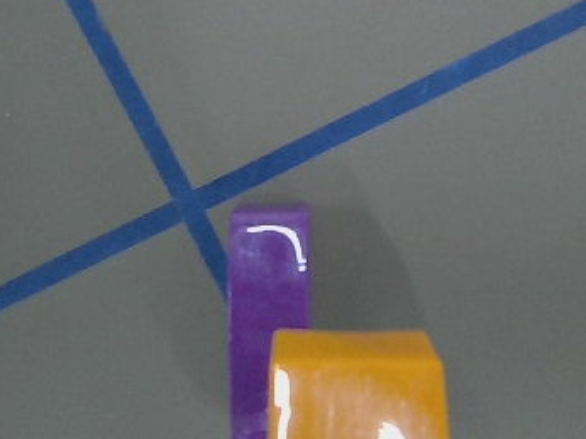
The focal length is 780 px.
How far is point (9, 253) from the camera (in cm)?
33.4
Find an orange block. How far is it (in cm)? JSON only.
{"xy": [358, 399], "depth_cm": 14.0}
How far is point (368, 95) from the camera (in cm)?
31.7
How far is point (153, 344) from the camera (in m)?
0.33
